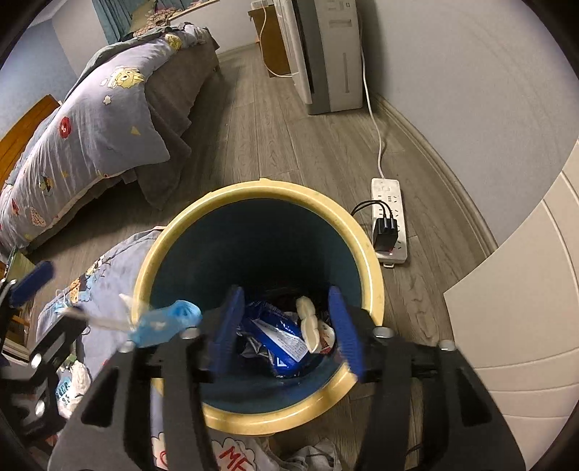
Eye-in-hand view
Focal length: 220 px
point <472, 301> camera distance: 10.4 in.
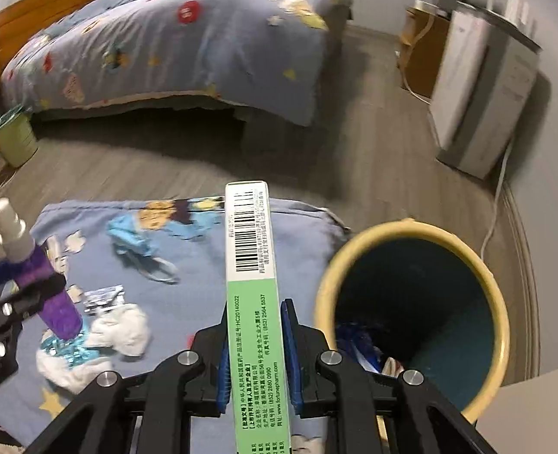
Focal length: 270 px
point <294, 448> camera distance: 7.2 in.
